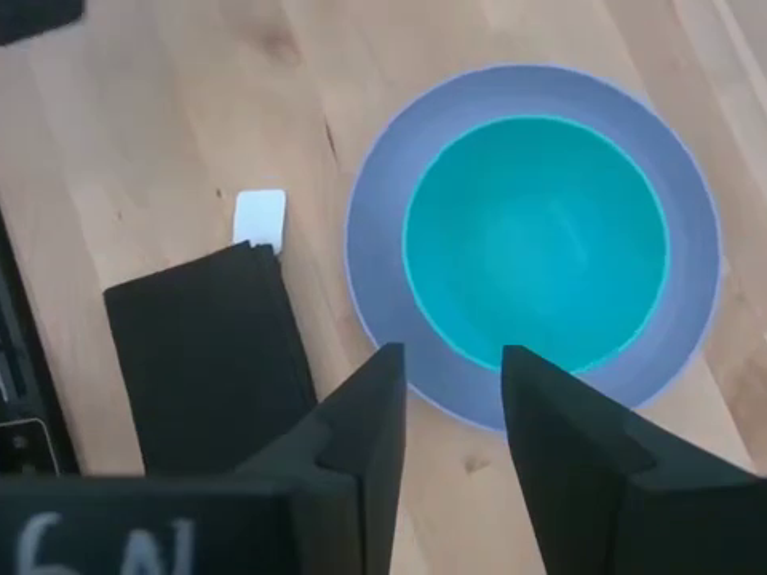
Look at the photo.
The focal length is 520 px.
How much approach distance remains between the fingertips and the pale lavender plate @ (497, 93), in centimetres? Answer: 30.7
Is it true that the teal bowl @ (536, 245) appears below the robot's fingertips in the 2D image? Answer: no
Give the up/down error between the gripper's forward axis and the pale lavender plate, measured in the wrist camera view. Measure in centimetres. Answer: up 5.7
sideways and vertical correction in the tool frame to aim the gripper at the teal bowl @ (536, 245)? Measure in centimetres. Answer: right 7.4, then down 4.2
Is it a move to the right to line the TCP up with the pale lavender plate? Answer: yes
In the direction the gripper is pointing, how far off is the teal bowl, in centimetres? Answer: 25.1
